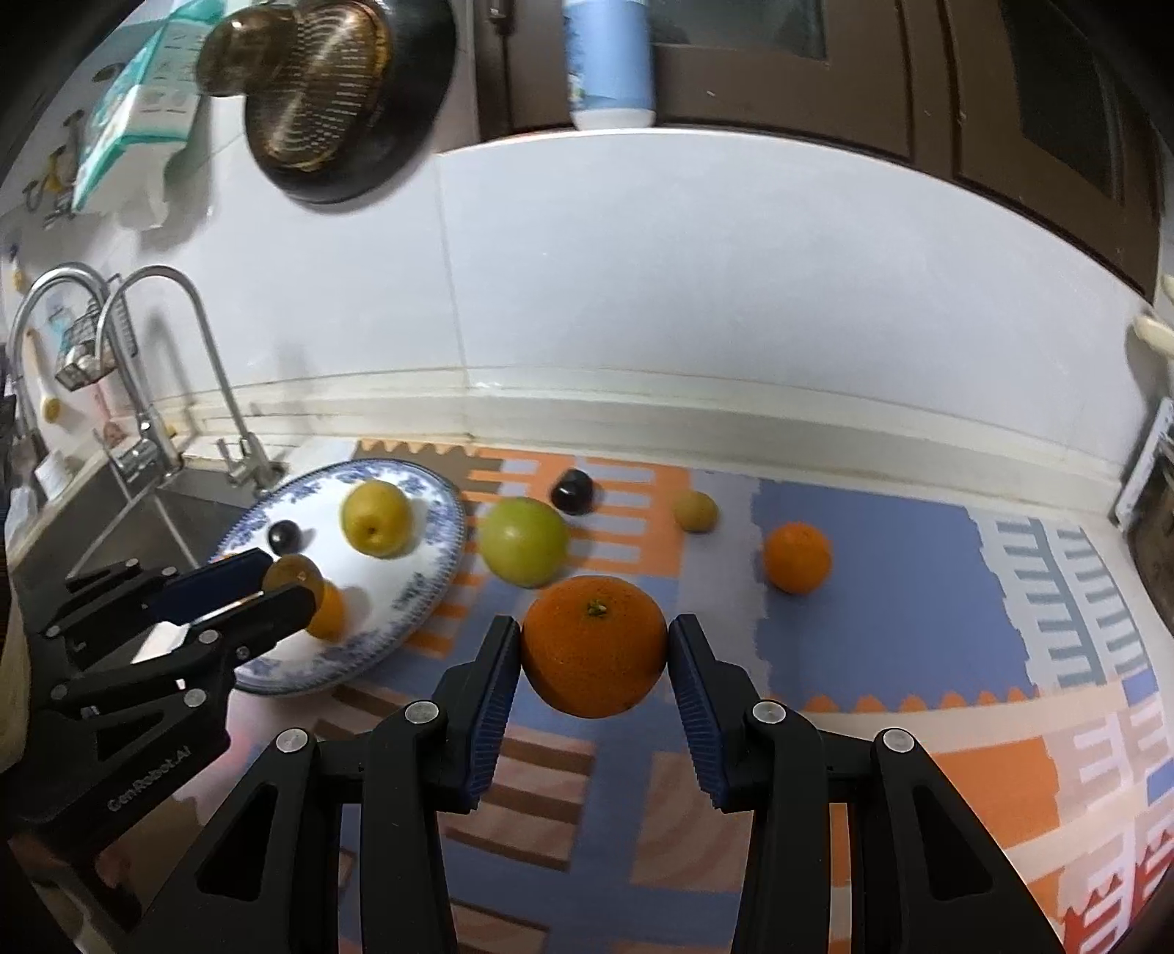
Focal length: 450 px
Question: Which is true of the big orange at (x=593, y=645) compared with the green apple: it is farther from the camera, or it is closer to the camera?
Answer: closer

Question: Does the green apple measure over 30 millimeters across?
Answer: yes

